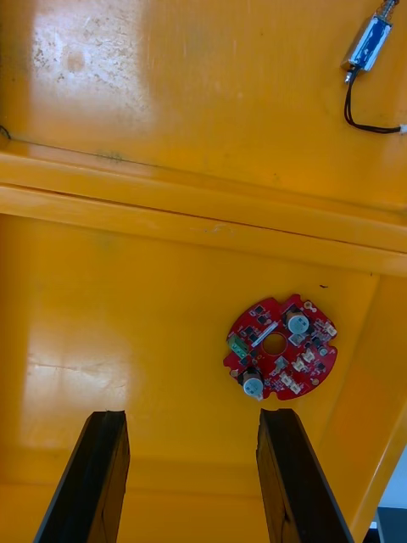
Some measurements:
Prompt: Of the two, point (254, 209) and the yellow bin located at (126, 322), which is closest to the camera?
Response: point (254, 209)

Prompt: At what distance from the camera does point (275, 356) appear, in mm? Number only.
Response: 278

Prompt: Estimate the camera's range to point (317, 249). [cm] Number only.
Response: 19.3

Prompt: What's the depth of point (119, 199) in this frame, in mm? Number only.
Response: 177

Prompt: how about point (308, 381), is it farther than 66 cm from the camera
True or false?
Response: false

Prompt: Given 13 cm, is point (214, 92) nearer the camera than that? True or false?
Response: false

